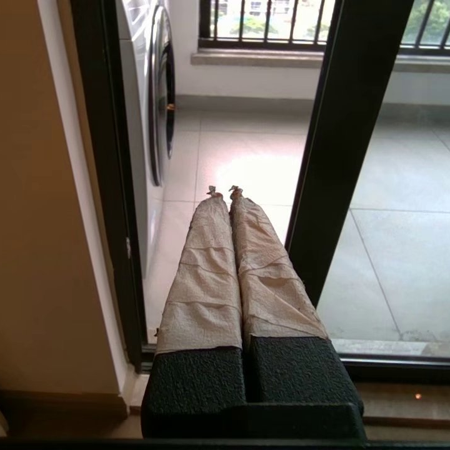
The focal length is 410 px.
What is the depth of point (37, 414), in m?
0.96
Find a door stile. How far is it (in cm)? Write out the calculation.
Pixel: (342, 137)
Endpoints: (307, 135), (365, 153)
Span in pixels = √((365 - 307)² + (153 - 135)²) = 61 px
Real span ≈ 8.6 cm
Distance from the camera = focal length × real span / span in pixels = 410 × 8.6 / 61 = 57.8 cm
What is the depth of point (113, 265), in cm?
75.6
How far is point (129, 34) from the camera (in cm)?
72.8
